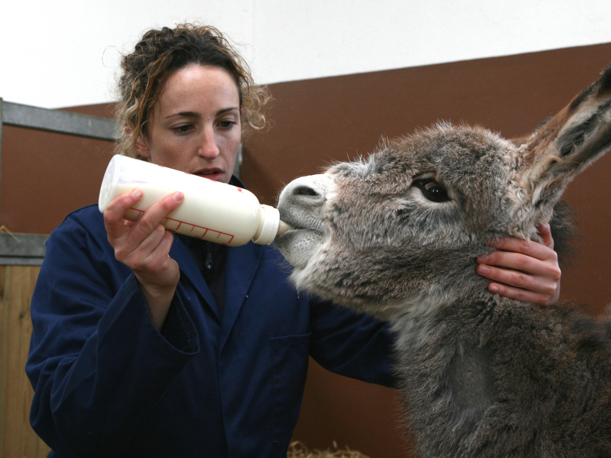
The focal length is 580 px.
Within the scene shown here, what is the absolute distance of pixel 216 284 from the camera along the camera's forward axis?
2.25 m

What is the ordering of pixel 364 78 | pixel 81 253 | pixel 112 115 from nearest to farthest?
pixel 81 253, pixel 364 78, pixel 112 115

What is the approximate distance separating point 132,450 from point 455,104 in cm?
267

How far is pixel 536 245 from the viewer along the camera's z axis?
1646mm

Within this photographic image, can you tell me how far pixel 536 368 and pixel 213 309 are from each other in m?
1.11

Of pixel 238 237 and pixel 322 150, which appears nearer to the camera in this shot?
pixel 238 237

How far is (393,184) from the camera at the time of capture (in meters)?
1.75

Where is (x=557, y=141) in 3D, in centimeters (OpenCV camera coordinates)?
(71, -24, 162)

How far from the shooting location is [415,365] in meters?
1.68

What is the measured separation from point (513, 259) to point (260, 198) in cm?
282

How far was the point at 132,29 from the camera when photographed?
537 centimetres

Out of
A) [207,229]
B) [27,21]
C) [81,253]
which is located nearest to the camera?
[207,229]

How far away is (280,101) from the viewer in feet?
13.7

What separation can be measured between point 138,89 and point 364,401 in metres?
2.50

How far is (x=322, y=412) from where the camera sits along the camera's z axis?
395 cm

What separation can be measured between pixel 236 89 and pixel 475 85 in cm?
175

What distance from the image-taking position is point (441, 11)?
3.79 m

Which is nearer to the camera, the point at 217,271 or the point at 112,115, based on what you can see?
the point at 217,271

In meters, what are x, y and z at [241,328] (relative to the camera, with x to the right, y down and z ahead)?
(-0.24, 0.37, 2.13)

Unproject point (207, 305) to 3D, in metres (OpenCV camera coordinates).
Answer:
(-0.36, 0.28, 2.09)

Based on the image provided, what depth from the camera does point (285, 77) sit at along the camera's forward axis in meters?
4.43

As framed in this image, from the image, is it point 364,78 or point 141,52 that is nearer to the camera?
point 141,52

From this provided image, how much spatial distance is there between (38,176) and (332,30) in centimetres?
301
